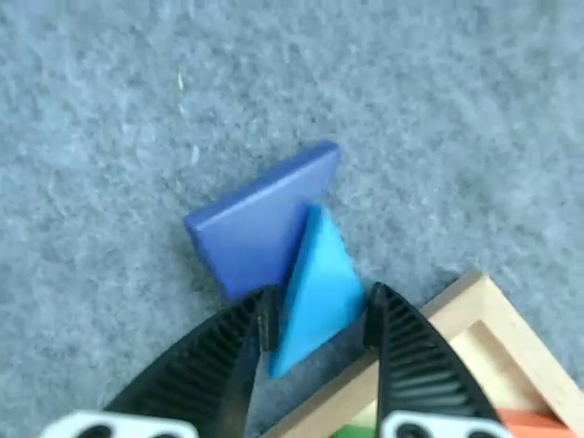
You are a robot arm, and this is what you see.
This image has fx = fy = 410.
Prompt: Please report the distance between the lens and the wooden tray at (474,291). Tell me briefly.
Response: Estimated at 0.115 metres.

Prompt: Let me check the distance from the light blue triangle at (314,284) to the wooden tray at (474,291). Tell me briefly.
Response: That's roughly 0.045 metres.

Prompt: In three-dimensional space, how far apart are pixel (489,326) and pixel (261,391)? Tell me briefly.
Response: Straight line: 0.071 metres.

